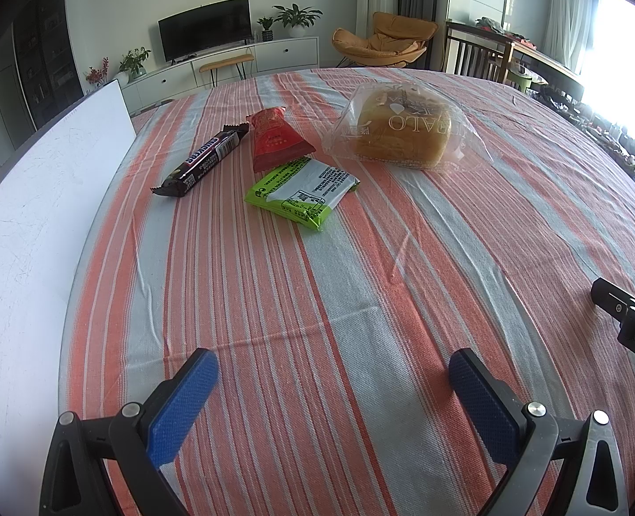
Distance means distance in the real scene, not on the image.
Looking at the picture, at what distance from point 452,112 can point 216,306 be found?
0.730 feet

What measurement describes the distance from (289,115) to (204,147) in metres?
0.119

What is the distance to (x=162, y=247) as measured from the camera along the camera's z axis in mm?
161

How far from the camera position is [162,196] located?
19.7 cm

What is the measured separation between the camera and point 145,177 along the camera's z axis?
223 millimetres

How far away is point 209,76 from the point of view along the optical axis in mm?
2026

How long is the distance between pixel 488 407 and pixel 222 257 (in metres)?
0.149

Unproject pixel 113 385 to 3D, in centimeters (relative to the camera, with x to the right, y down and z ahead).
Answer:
(-11.0, 6.5, 10.2)

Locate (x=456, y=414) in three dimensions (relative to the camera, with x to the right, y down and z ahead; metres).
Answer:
(0.059, 0.066, 0.091)

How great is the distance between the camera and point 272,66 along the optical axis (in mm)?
2155

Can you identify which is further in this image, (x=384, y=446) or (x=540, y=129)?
(x=540, y=129)

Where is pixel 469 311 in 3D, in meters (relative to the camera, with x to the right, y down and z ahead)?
(0.078, 0.027, 0.122)

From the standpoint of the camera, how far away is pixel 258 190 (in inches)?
6.52

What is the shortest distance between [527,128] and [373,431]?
1.525ft

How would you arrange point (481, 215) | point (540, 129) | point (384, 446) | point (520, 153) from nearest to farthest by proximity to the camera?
1. point (384, 446)
2. point (481, 215)
3. point (520, 153)
4. point (540, 129)

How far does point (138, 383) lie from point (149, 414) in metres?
0.061

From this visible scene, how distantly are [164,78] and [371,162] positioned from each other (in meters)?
2.805

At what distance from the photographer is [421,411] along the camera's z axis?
0.308 ft

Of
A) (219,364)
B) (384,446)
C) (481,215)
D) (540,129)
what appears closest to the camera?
(384,446)

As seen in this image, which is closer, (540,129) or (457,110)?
(457,110)

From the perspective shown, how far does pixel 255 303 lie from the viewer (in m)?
0.132

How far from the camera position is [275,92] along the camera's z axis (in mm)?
348
